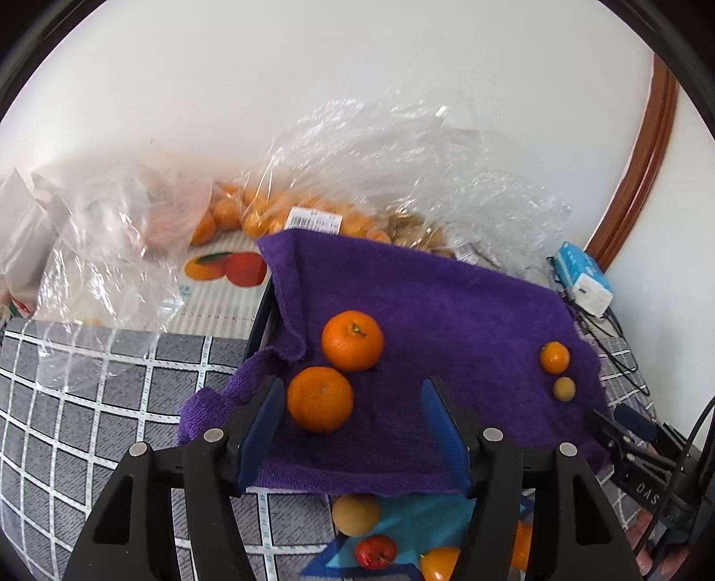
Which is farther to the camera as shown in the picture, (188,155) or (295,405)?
(188,155)

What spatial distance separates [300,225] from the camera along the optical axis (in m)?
0.27

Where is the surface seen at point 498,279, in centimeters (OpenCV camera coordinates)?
(16.1, -3.4, 27.2)

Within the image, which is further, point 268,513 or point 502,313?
point 502,313

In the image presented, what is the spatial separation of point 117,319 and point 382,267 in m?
0.24

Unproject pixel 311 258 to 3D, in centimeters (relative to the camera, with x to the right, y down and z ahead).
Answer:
(-3.7, -4.6, 24.0)

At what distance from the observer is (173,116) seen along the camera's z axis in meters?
0.23

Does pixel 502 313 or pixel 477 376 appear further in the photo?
pixel 502 313

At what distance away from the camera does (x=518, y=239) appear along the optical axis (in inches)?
13.59

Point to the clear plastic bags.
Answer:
[402, 147]

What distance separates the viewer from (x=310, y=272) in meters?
0.24

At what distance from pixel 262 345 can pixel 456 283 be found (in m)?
0.20

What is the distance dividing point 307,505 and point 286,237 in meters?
0.20

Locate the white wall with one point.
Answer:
[313,67]

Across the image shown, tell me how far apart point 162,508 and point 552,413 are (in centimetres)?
28.6

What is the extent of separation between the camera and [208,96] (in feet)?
0.73

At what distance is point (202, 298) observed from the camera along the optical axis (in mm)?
213

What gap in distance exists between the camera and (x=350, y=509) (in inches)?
4.50

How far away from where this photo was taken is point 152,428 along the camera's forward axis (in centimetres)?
12.8
